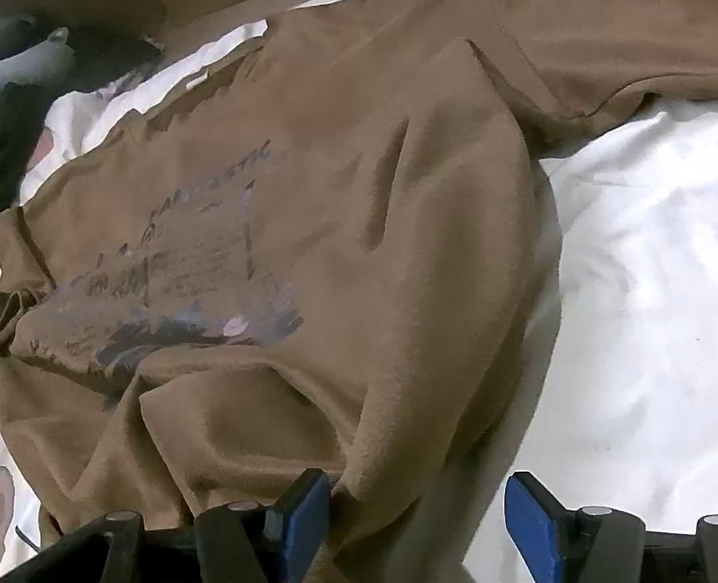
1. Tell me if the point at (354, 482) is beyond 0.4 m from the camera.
no
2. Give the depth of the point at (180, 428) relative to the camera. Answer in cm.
~23.9 cm
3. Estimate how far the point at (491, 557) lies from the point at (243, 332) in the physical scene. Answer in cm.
~17.9 cm
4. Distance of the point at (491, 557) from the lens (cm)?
~19.9 cm
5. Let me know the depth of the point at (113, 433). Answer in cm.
~27.0 cm
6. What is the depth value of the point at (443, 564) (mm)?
~207 mm
